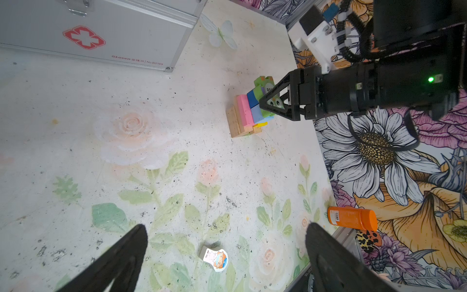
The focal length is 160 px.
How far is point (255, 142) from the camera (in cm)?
40.6
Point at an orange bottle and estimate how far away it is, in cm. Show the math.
Position in the image: (349, 217)
Edge pixels: (351, 227), (354, 207)
Span in the image = √((354 − 351)² + (227 − 207)²) = 20 px
Real span ≈ 5.4 cm
Distance from the camera = focal length × real span ÷ span in the image = 160 × 5.4 ÷ 20 = 43.2 cm
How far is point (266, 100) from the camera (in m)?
0.286
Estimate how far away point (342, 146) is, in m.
0.596
